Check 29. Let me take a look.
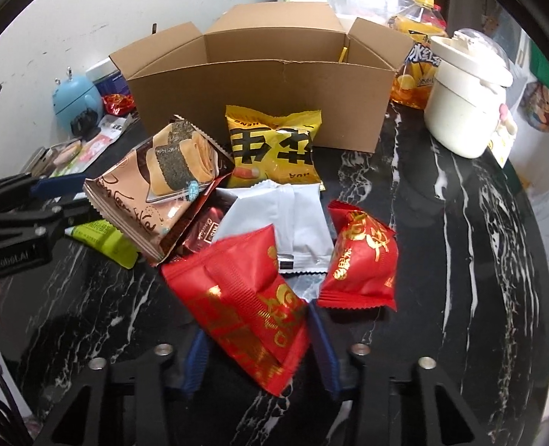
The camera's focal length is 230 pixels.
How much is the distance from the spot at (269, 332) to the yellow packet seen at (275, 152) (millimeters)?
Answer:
112 millimeters
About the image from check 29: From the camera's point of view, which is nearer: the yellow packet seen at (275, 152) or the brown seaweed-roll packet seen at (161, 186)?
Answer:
The brown seaweed-roll packet
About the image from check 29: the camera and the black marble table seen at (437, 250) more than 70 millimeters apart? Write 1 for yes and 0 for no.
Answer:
1
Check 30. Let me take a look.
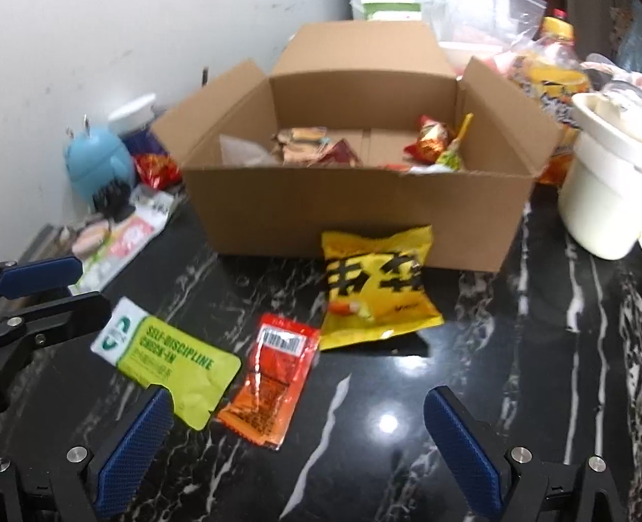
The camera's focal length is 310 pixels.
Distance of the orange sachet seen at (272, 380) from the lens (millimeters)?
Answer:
168 millimeters
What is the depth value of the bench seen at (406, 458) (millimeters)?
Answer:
137 millimeters
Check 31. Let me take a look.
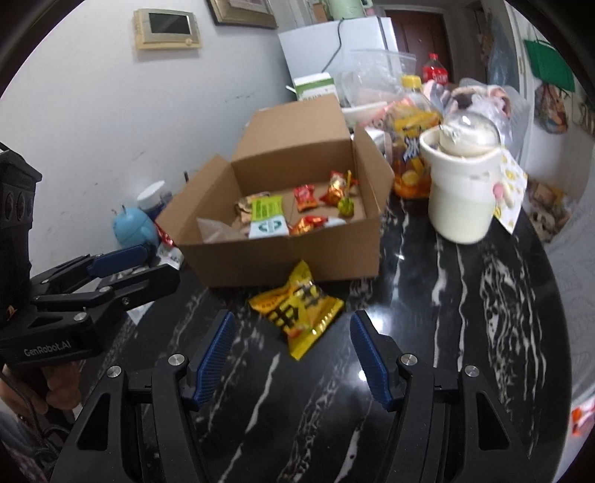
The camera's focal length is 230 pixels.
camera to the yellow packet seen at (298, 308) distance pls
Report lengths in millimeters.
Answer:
211 millimeters
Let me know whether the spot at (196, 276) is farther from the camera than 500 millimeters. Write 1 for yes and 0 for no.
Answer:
0
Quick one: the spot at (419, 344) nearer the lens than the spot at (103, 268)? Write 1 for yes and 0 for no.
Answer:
0
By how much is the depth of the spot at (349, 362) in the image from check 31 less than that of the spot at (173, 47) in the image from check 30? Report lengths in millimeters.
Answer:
202 millimeters
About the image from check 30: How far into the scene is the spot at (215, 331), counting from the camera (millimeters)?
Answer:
203 millimeters
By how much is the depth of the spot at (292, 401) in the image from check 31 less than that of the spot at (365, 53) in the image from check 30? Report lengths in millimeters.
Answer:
167 millimeters
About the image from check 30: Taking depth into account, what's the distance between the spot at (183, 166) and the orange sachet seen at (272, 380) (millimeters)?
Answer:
156 millimeters
